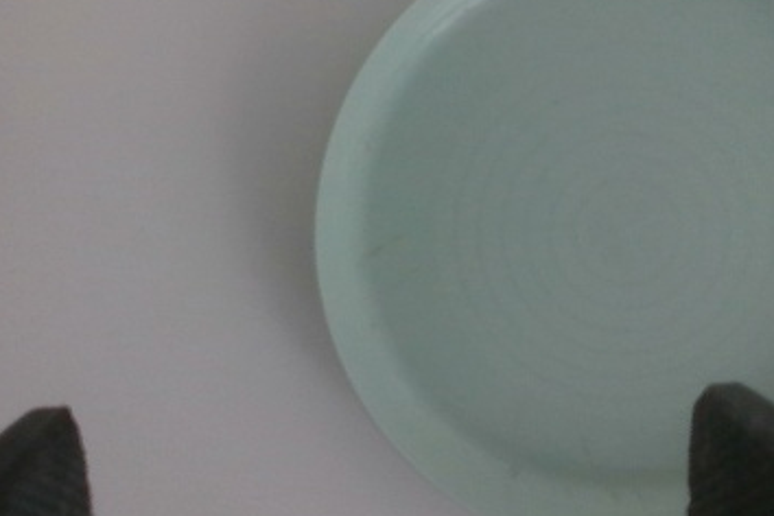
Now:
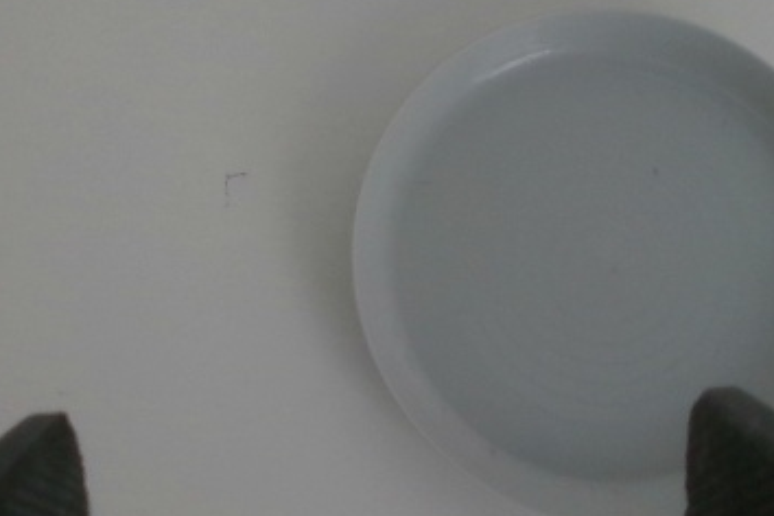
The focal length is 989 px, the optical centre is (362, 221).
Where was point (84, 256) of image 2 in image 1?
out of view
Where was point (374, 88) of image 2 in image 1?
out of view
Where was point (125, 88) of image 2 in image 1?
out of view
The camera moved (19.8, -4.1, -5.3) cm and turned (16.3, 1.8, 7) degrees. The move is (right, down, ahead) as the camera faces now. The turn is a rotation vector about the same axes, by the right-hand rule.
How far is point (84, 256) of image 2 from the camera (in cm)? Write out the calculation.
In image 1: out of view, so can't triangulate
Estimated depth ≈ 37.3 cm
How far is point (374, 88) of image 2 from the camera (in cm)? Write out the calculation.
In image 1: out of view, so can't triangulate
Estimated depth ≈ 39.5 cm
